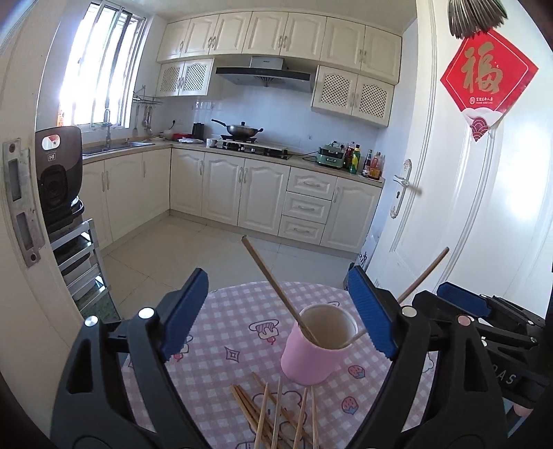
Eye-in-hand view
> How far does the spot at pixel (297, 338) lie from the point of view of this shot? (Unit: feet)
Close to 0.7 feet.
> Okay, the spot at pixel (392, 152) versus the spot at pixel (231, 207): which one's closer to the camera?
That would be the spot at pixel (392, 152).
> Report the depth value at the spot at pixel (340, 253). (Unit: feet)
The spot at pixel (340, 253) sits about 6.3 feet away.
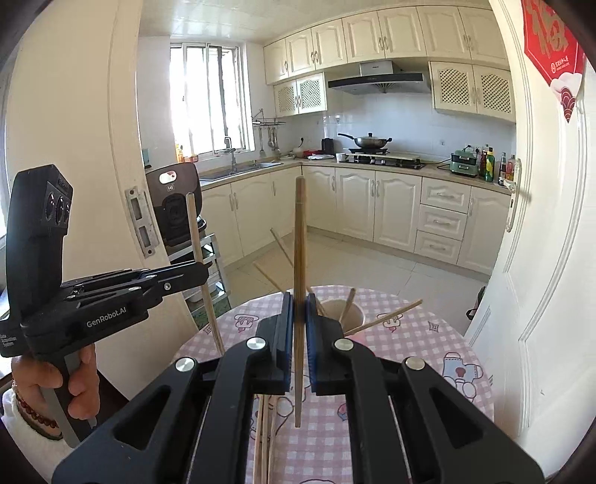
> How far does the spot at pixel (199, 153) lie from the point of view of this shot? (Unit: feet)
Close to 6.7 feet.
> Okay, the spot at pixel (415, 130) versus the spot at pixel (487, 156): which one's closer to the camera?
That would be the spot at pixel (487, 156).
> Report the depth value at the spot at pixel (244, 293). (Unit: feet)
The spot at pixel (244, 293) sits about 5.4 feet away.
